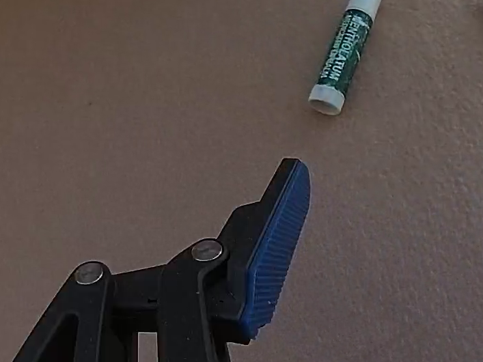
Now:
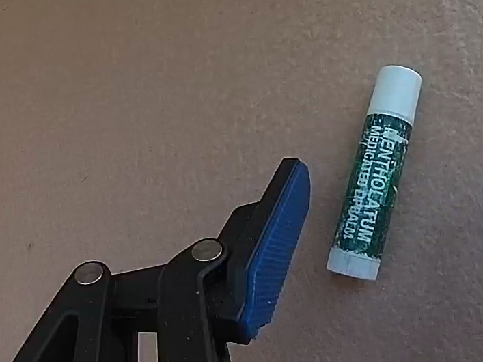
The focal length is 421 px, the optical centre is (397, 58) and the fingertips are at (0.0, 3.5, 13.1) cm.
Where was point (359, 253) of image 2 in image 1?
[328, 85]
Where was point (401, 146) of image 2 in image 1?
[364, 28]
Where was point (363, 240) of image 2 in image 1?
[332, 78]
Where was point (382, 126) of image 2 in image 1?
[353, 15]
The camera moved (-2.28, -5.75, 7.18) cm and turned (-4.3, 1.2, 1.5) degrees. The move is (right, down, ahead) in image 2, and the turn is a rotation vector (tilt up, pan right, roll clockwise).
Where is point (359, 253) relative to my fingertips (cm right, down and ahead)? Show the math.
Match in image 1: (328, 85)
Lens distortion: significant, but it mostly cancels in the depth
Corrected for the turn = (328, 85) rotated by (4.3, -1.2, -1.5) degrees = (319, 55)
Shift in y = 55 - 253 = -198 px
Pixels from centre = 55 - 58 = -3 px
Depth = (focal length * move down - pixels from centre * move ahead) / shift = (421 * (-5.75) - (-3) * 7.18) / (-198) = (-2420.75 - (-21.54)) / (-198) = -2399.21 / (-198) = 12.1 cm
Right of the camera ~ -1.2 cm
Down from the camera ~ 6.1 cm
Offset = (right, down, depth) - fingertips = (-1.2, 6.1, 12.1) - (0.0, 3.5, 13.1) = (-1.2, 2.6, -1.0) cm
Between the fingers? no
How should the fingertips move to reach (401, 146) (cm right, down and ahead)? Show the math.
Match in image 1: (364, 28)
Lens distortion: small
Corrected for the turn = (364, 28) rotated by (4.3, -1.2, -1.5) degrees = (354, -3)
Shift in y = -3 - 146 = -149 px
Pixels from centre = -3 - 58 = -61 px
Depth = (focal length * move down - pixels from centre * move ahead) / shift = (421 * (-5.75) - (-61) * 7.18) / (-149) = (-2420.75 - (-437.98)) / (-149) = -1982.77 / (-149) = 13.3 cm
Right of the camera = (x - centre x) * depth / focal length = (401 - 397) * 13.3 / 421 = 0.1 cm
Down from the camera = (y - centre y) * depth / focal length = (146 - 58) * 13.3 / 421 = 2.8 cm
Offset = (right, down, depth) - fingertips = (0.1, 2.8, 13.3) - (0.0, 3.5, 13.1) = (0.1, -0.7, 0.2) cm
Between the fingers? yes
